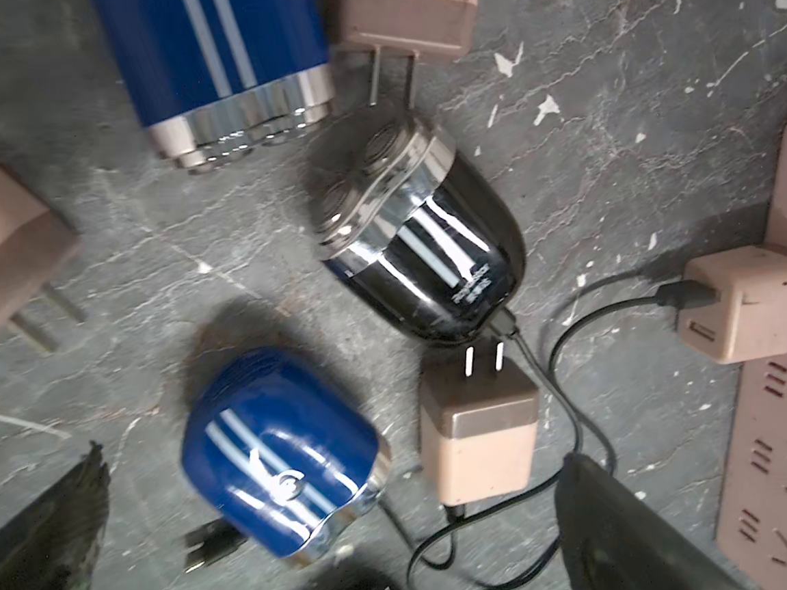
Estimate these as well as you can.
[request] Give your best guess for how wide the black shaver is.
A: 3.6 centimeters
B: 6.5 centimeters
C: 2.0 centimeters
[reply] B
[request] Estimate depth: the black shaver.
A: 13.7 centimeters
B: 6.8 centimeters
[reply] A
